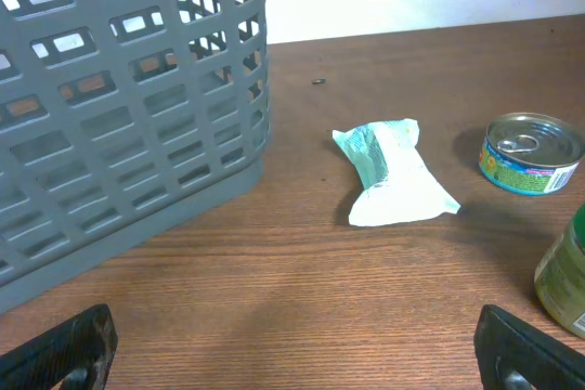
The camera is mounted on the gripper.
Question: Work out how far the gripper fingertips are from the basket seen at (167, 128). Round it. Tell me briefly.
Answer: The fingertips are 19 cm from the basket.

